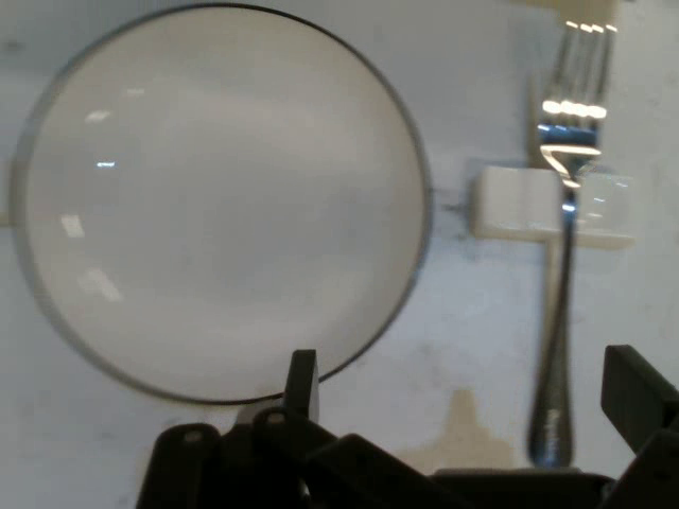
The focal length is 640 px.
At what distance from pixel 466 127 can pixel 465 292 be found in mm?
83

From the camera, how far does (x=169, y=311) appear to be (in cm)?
30.3

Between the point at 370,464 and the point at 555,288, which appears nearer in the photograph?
the point at 370,464

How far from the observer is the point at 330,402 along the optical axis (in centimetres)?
30.0

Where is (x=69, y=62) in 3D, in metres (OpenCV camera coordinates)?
(-0.137, -0.097, 0.328)

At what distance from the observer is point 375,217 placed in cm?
30.7

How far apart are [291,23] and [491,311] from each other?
164 mm

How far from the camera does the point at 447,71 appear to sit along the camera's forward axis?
1.076 feet

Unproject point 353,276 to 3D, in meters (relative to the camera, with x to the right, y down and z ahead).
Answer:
(0.006, 0.011, 0.304)

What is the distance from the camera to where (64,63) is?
328mm

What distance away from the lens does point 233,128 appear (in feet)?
1.044

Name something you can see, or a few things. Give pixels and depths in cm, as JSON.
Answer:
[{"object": "fork", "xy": [563, 265], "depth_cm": 30.9}, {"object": "white plate", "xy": [216, 203], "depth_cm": 31.4}]

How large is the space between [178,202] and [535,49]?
19.6cm

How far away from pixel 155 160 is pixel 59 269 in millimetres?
68

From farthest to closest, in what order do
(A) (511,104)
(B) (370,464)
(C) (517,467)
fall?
(A) (511,104)
(C) (517,467)
(B) (370,464)

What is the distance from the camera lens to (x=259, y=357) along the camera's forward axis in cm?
29.7

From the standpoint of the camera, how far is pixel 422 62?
0.329 metres

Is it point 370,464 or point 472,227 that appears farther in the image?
point 472,227
